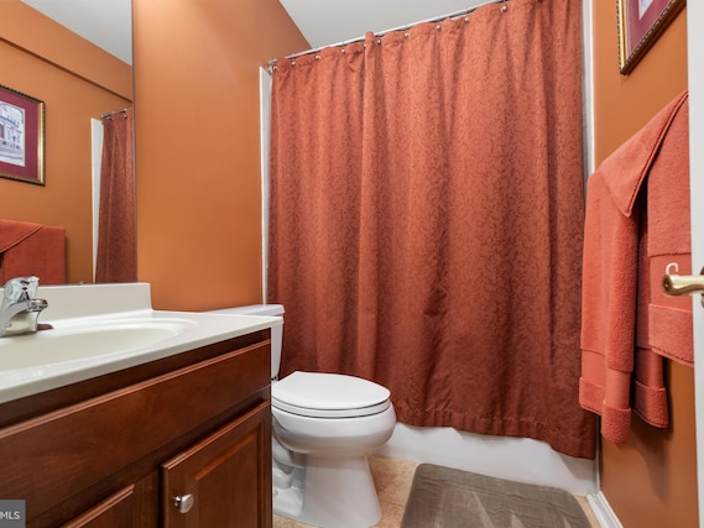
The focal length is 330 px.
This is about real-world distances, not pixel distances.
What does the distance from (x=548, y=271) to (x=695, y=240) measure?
972 millimetres

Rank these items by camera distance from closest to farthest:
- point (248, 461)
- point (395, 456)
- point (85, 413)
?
point (85, 413)
point (248, 461)
point (395, 456)

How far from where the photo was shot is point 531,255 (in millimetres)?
1392

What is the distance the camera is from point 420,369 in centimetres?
149

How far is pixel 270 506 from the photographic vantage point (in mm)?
838

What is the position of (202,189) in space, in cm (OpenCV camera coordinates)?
(-61, -30, 133)

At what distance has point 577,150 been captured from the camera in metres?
1.34

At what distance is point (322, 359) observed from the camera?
162 centimetres

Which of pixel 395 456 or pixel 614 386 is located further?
pixel 395 456

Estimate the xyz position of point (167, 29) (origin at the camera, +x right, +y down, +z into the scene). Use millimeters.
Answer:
(-681, -866, 1190)

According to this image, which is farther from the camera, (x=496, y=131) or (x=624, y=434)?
(x=496, y=131)

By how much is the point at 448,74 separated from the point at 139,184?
1.33m

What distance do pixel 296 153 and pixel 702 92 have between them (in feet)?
5.00

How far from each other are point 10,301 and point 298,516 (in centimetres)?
112

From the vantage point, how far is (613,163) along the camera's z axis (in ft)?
3.13

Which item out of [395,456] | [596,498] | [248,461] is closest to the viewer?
[248,461]

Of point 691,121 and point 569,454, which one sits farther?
point 569,454

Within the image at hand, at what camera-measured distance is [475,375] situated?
1448 millimetres

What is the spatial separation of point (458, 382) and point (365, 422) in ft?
1.88

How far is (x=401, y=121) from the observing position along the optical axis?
1.57 m

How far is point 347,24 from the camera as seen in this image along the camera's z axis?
1955mm

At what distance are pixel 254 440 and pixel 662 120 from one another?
3.82 ft

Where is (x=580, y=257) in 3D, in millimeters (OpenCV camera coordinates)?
(879, -25, 1334)
